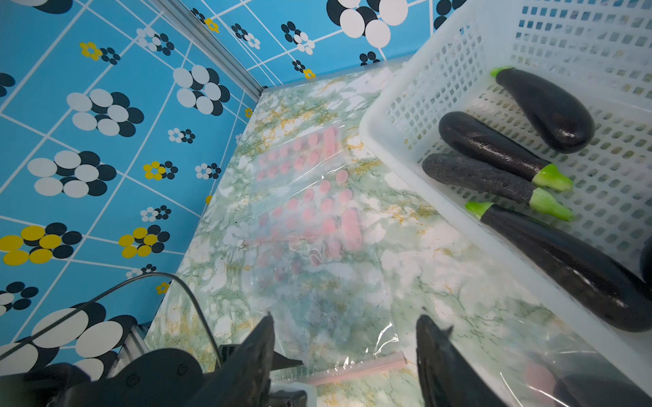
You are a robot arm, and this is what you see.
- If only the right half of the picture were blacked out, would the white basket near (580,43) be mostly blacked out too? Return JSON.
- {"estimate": "yes"}
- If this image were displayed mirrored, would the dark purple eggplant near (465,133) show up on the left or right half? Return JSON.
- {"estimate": "left"}
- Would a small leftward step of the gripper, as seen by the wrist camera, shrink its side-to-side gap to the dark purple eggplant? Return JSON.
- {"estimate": "no"}
